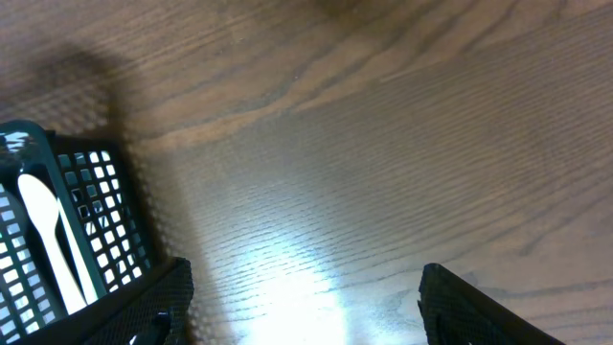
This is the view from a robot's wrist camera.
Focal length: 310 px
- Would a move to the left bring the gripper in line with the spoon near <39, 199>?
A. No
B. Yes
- B
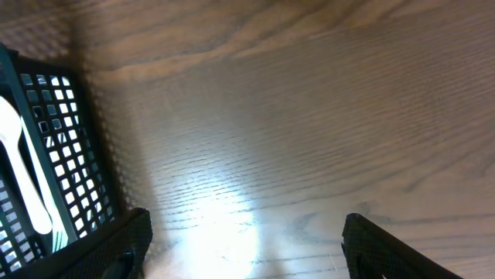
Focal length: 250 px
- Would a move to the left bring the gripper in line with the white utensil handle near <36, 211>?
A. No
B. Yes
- B
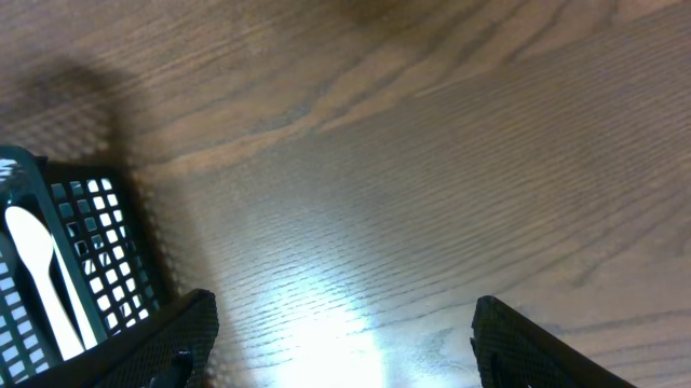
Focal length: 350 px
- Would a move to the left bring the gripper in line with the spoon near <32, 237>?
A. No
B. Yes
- B
